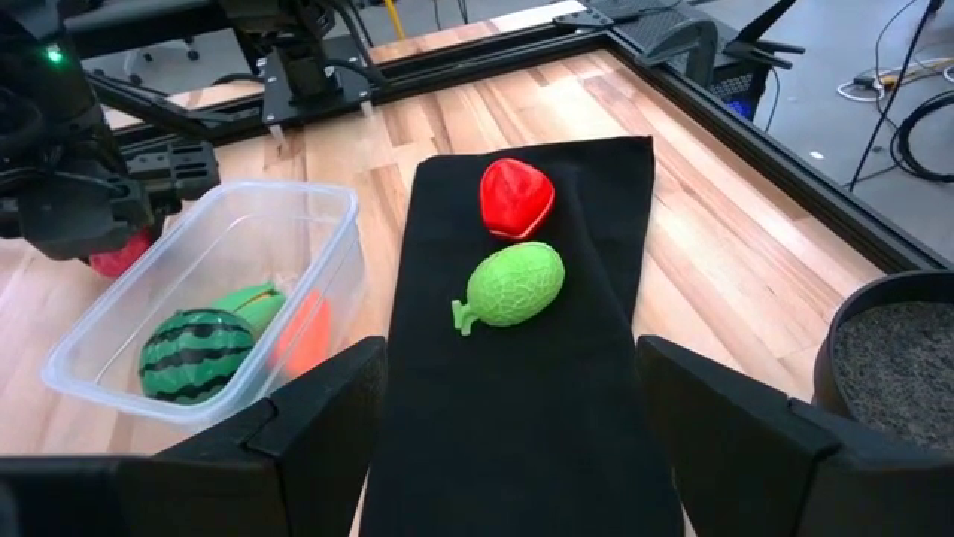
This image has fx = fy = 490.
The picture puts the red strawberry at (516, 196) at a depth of 36.5 centimetres.
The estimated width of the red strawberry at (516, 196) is 5.8 centimetres.
